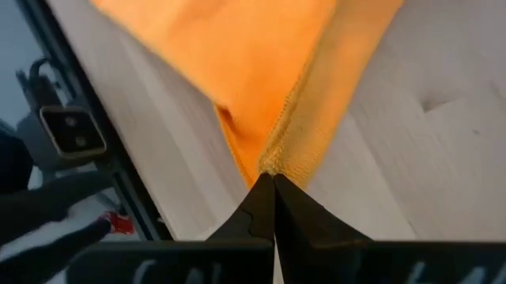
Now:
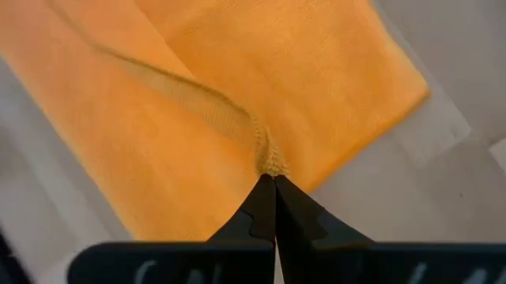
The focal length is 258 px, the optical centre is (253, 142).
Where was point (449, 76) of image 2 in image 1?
out of view
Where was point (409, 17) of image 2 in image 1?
out of view
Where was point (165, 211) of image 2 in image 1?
hidden
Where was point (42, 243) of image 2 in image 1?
[186, 216]
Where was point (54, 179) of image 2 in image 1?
[199, 166]
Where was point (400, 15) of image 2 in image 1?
out of view
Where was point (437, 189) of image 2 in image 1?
out of view
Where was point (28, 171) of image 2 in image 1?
[177, 156]
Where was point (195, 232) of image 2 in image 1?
hidden
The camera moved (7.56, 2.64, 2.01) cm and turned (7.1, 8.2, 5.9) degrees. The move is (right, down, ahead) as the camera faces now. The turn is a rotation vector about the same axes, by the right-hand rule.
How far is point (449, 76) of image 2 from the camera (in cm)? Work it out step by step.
Match in image 1: out of view, so can't triangulate
Depth by eye: about 18.1 cm
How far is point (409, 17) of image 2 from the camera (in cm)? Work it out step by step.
Match in image 1: out of view, so can't triangulate
Depth by eye: about 18.4 cm
